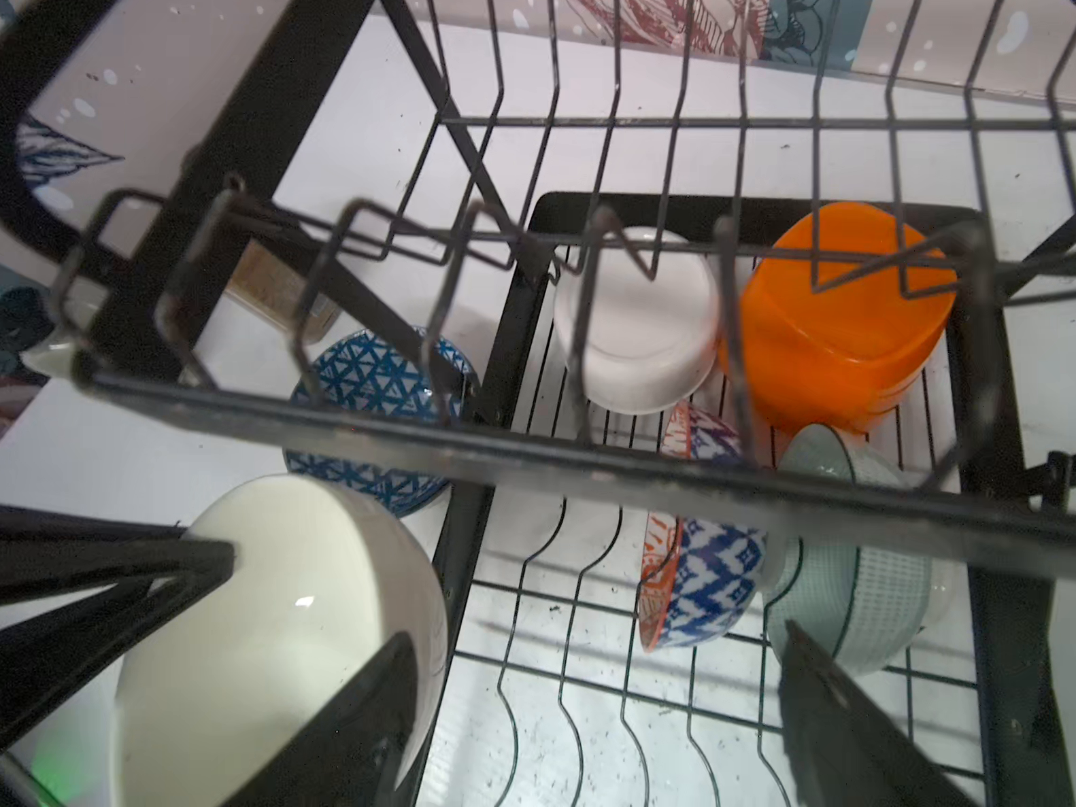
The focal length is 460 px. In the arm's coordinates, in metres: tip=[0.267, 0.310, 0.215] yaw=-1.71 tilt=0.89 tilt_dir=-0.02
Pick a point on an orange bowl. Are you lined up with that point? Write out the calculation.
Orange bowl: at (841, 346)
Going straight down, the gripper lands at: (644, 624)
Error right in the picture ~ 0.107 m
Error up in the picture ~ 0.117 m
Picture right, in the arm's axes = (cos(yaw), sin(yaw)) = (cos(-1.71), sin(-1.71)) = (-0.139, -0.990)
Picture up, in the arm's axes = (-sin(yaw), cos(yaw)) = (0.990, -0.139)
Move = error right * picture right + error up * picture up = 0.107 * (-0.139, -0.990) + 0.117 * (0.990, -0.139) = (0.101, -0.122) m
Target = tip + move = (0.267, 0.310) + (0.101, -0.122) = (0.368, 0.188) m
Length of the move = sqrt(0.101**2 + (-0.122)**2) = 0.158 m
Lined up (within 0.02 m)? 0.158 >= 0.02, so no
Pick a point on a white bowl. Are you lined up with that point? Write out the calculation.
White bowl: at (654, 321)
Going straight down, the gripper lands at: (644, 624)
Error right in the picture ~ 0.017 m
Error up in the picture ~ 0.151 m
Picture right, in the arm's axes = (cos(yaw), sin(yaw)) = (cos(-1.71), sin(-1.71)) = (-0.139, -0.990)
Picture up, in the arm's axes = (-sin(yaw), cos(yaw)) = (0.990, -0.139)
Move = error right * picture right + error up * picture up = 0.017 * (-0.139, -0.990) + 0.151 * (0.990, -0.139) = (0.147, -0.038) m
Target = tip + move = (0.267, 0.310) + (0.147, -0.038) = (0.414, 0.272) m
Length of the move = sqrt(0.147**2 + (-0.038)**2) = 0.152 m
Lined up (within 0.02 m)? 0.152 >= 0.02, so no
